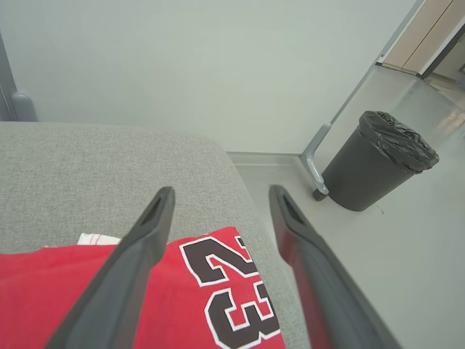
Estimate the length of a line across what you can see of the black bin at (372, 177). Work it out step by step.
True size ~ 38.1 cm
Edges: (351, 210), (407, 127)
Apparent size = sqrt((407 - 351)**2 + (210 - 127)**2) = 100 px
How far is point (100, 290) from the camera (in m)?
0.062
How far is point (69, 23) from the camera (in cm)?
47.7
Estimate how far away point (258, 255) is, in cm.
29.1
